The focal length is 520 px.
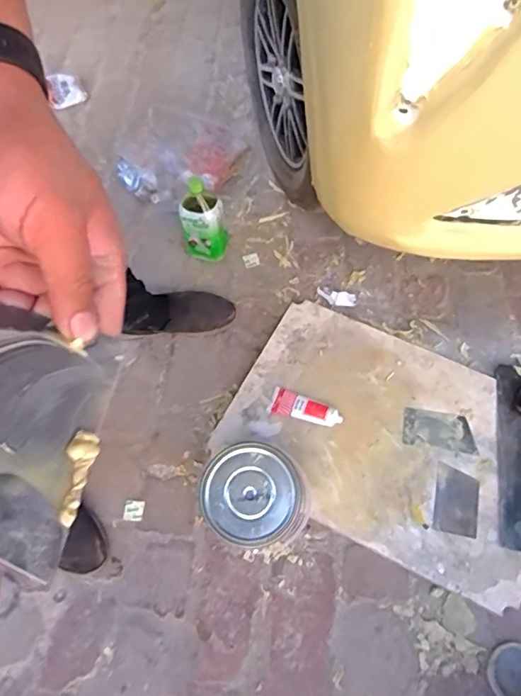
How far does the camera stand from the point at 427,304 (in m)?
1.119

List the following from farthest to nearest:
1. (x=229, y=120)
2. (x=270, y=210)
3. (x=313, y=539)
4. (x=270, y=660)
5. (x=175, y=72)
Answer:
1. (x=175, y=72)
2. (x=229, y=120)
3. (x=270, y=210)
4. (x=313, y=539)
5. (x=270, y=660)

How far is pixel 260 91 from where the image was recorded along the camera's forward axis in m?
1.227

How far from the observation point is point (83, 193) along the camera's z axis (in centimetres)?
24.8

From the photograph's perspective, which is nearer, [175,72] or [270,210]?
[270,210]

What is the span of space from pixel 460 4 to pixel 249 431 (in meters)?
0.712

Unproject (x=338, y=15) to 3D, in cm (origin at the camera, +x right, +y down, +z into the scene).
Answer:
(9.7, -41.8, 65.4)

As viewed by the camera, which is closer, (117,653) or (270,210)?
(117,653)

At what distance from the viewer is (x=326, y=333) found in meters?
1.070

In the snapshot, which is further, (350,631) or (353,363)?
(353,363)

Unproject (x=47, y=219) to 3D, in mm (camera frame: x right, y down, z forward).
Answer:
(-98, -59, 239)

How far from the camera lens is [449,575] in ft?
2.793

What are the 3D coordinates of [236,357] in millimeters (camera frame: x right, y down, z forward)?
(-51, 20, 1083)

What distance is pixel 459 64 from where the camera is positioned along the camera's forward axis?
616mm

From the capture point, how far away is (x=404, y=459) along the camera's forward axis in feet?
3.087

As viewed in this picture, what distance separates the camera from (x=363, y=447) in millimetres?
959

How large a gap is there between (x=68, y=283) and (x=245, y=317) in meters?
0.883

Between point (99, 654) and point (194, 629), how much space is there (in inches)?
6.07

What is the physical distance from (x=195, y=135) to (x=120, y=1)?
0.897 meters

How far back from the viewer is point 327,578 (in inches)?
34.34

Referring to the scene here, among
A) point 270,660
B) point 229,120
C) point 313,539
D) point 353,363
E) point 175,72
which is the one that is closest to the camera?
point 270,660

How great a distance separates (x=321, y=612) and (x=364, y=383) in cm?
41.4

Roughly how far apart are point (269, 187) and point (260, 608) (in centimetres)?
93.7
